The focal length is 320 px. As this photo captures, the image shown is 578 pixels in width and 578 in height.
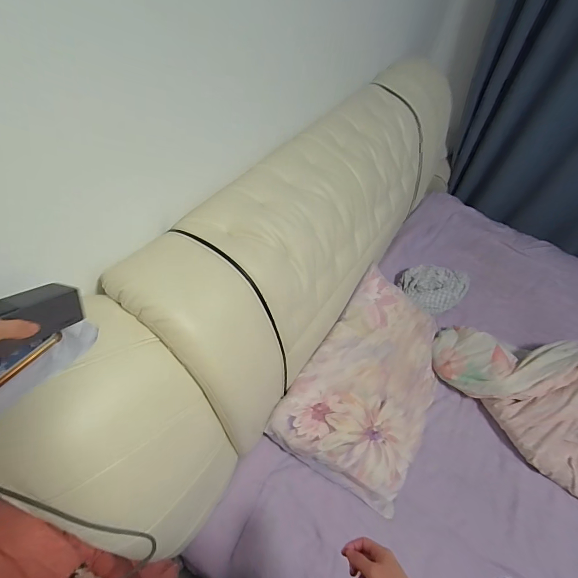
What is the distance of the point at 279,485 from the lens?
0.835m

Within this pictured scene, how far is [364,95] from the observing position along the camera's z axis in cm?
109.3

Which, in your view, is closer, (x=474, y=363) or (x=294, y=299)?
(x=294, y=299)

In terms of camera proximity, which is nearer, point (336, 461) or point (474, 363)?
point (336, 461)

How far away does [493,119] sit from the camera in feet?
5.458

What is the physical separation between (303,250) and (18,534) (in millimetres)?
759

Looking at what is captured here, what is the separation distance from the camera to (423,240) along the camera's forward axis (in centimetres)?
151.8

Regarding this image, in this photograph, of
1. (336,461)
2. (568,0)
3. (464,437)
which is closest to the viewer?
(336,461)

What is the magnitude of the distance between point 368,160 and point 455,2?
137.9cm

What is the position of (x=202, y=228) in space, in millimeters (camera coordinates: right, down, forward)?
(-192, -134, 702)

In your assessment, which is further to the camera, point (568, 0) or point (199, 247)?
point (568, 0)

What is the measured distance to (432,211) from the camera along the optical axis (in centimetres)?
155.7

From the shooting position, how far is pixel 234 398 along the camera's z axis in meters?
0.662

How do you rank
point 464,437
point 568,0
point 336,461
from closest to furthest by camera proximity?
point 336,461, point 464,437, point 568,0

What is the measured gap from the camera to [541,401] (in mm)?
938

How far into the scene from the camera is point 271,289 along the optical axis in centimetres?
70.8

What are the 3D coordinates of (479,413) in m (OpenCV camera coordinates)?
(0.630, 0.413, 1.045)

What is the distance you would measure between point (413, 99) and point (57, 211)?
1430 mm

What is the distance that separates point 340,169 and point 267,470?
2.795 ft

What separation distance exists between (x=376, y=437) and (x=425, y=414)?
0.716 ft

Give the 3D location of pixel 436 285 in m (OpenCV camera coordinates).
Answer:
(0.581, -0.012, 1.258)

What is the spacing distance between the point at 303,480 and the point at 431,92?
1553mm

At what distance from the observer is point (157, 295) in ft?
1.798
